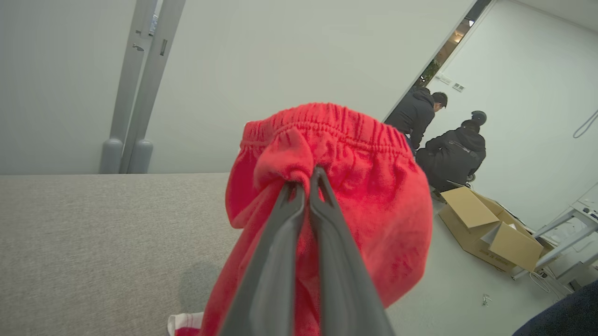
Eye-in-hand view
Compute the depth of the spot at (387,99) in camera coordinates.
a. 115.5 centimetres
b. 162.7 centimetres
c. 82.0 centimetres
a.

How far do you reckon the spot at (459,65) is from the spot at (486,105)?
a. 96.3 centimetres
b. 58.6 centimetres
b.

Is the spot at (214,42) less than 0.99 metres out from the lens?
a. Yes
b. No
a.

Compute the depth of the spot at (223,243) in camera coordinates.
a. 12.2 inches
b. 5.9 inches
a.

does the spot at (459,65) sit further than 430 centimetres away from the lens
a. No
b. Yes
a.

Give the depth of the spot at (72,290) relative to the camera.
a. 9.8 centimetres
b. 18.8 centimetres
b.

